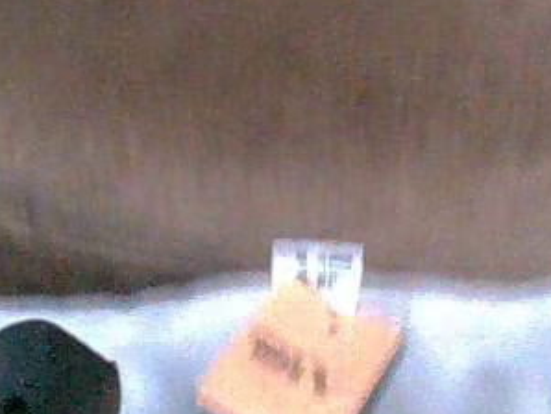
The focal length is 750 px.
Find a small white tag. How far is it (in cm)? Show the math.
Location: (330, 268)
Edges: (273, 275), (362, 279)
Apparent span = sqrt((362 - 273)^2 + (279 - 275)^2) = 89 px
Actual span ≈ 2.7 cm
Distance = focal length * actual span / apparent span = 750 * 2.7 / 89 = 22.8 cm
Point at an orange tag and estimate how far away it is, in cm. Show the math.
Location: (293, 381)
Edges: (242, 333), (362, 406)
Apparent span = sqrt((362 - 242)^2 + (406 - 333)^2) = 140 px
Actual span ≈ 4.1 cm
Distance = focal length * actual span / apparent span = 750 * 4.1 / 140 = 22.0 cm
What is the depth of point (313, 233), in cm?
26.1
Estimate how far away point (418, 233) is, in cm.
26.1
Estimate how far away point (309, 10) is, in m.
0.30
